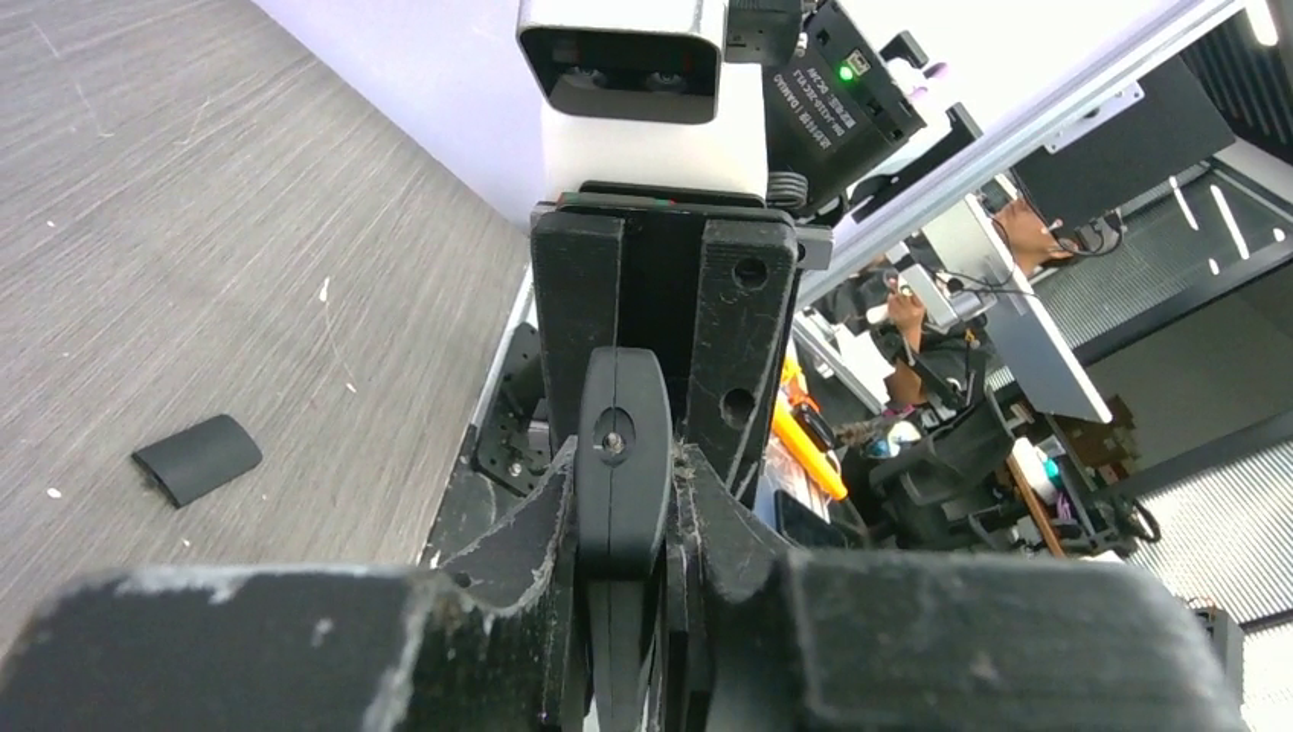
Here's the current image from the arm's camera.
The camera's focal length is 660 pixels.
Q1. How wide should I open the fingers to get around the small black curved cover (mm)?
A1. approximately 39 millimetres

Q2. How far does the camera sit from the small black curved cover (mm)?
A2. approximately 373 millimetres

